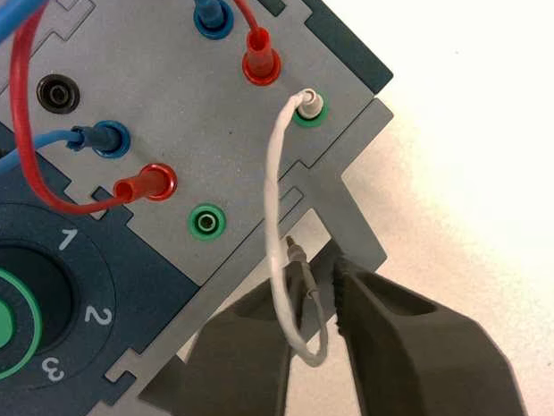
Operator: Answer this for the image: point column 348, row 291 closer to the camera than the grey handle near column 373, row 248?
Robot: Yes.
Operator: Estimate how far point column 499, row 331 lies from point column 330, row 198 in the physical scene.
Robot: 18.7 cm.
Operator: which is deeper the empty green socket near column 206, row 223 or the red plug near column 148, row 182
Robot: The empty green socket.
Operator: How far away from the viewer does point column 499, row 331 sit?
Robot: 24.8 cm.
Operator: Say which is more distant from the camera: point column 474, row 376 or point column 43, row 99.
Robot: Point column 43, row 99.
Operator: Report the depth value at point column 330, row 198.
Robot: 14.5 cm.
